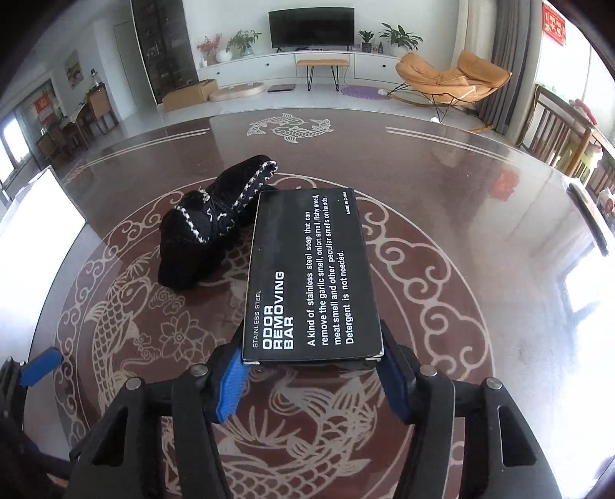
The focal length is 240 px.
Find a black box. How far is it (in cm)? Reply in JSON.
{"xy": [309, 276], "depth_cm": 11.1}
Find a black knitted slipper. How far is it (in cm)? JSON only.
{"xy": [215, 226], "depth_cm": 12.8}
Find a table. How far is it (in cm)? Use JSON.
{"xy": [480, 192], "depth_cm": 19.7}
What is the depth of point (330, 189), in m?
0.14
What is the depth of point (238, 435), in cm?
9.8
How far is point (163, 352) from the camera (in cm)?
12.3
